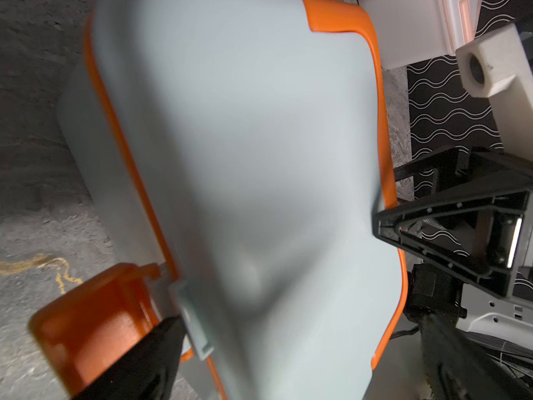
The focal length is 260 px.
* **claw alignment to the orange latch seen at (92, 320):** Left: 2.7 inches, then up: 0.5 inches
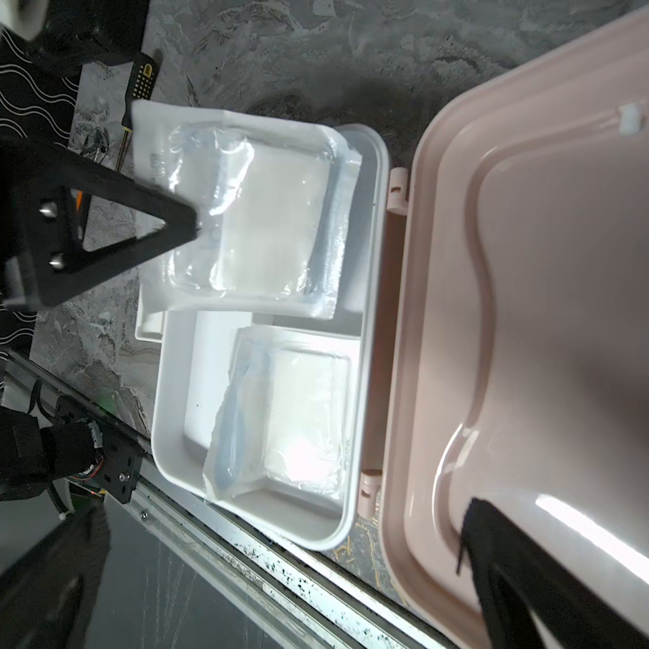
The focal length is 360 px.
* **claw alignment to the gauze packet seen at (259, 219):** Left: 0.7 inches, then up: 1.8 inches
